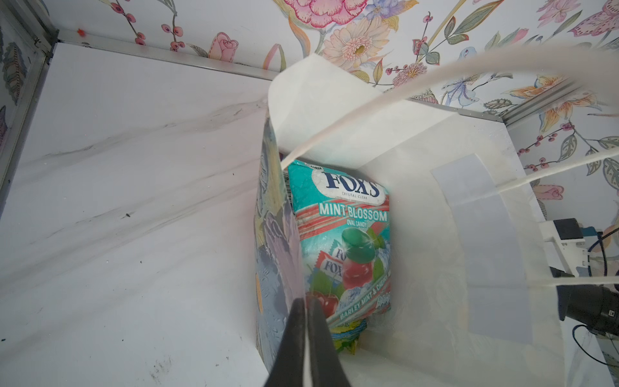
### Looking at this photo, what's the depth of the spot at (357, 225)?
Looks like 20.8 centimeters.

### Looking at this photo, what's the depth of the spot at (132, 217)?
Looks like 29.7 centimeters.

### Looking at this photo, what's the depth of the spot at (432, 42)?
Looks like 48.5 centimeters.

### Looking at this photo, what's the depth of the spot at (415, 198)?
Looks like 22.6 centimeters.

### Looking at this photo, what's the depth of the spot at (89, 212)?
Looks like 28.3 centimeters.

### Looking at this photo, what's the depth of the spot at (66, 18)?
Looks like 34.9 centimeters.

